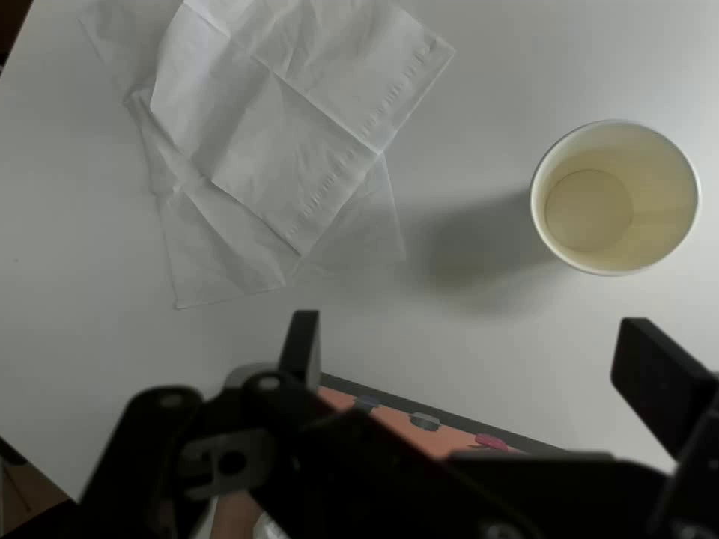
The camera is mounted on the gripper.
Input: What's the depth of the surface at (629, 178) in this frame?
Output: The camera is 14.9 in from the surface at (629, 178).
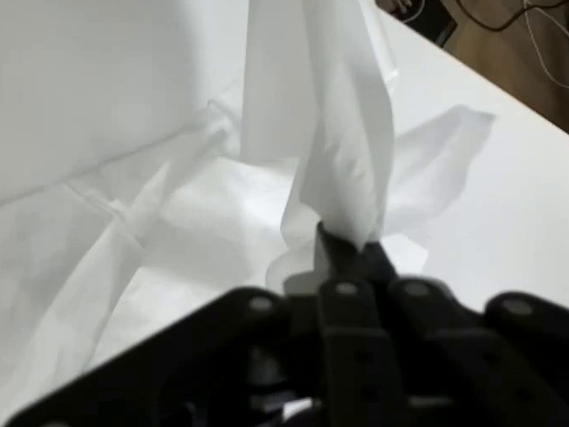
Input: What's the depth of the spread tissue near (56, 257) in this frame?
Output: The camera is 13.5 in from the spread tissue near (56, 257).
